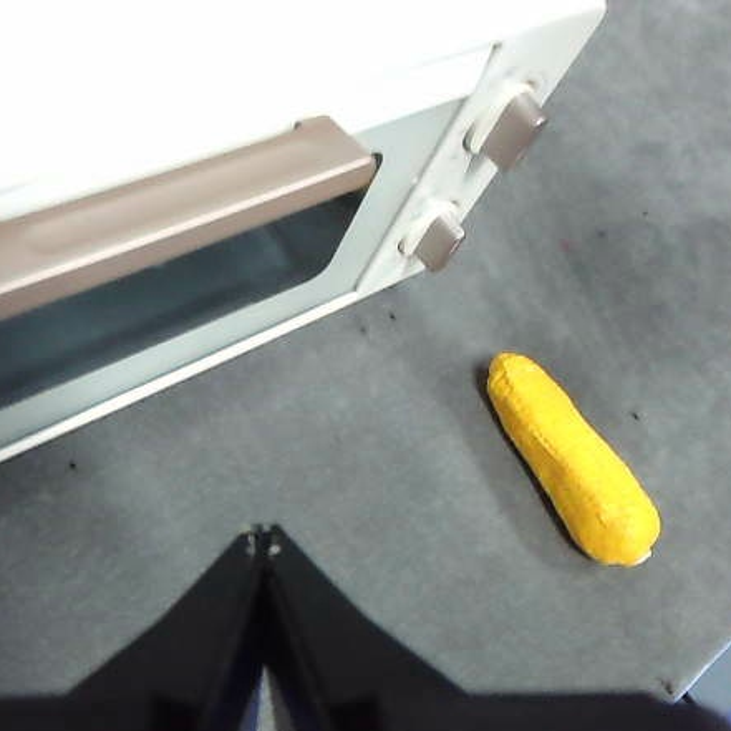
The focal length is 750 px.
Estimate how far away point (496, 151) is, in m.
0.337
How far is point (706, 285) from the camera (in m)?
0.542
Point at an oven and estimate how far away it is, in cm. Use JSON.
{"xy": [103, 249], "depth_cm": 20.8}
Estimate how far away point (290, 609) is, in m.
0.097
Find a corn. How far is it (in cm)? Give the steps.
Pixel: (571, 456)
Edges: (495, 357), (642, 562)
Size in pixels = √((642 − 495)² + (562 − 357)²) = 252 px
True size ≈ 13.4 cm
Depth = focal length × true size ÷ size in pixels = 750 × 13.4 ÷ 252 = 39.9 cm
